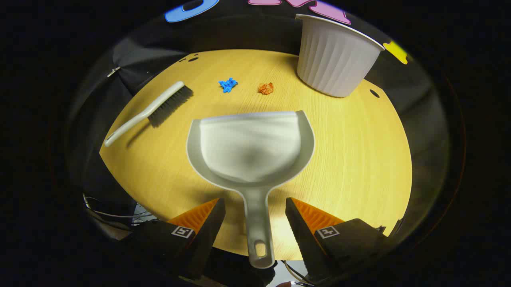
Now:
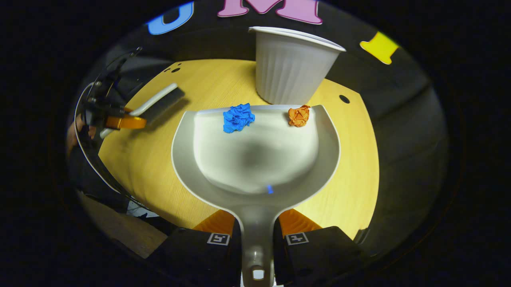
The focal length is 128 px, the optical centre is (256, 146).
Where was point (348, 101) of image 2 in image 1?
[378, 95]
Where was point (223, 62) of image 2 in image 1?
[248, 51]
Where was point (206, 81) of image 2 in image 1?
[236, 66]
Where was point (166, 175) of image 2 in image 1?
[197, 175]
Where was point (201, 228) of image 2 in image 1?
on the gripper
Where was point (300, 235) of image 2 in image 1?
on the gripper
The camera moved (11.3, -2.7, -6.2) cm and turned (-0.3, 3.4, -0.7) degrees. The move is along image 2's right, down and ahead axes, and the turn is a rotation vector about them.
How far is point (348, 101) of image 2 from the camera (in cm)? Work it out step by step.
Same point in image 1: (378, 95)
Lens distortion: too large to triangulate
Depth: about 40.5 cm
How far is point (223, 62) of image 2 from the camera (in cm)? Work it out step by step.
Same point in image 1: (248, 51)
Lens distortion: too large to triangulate
Depth: about 50.7 cm
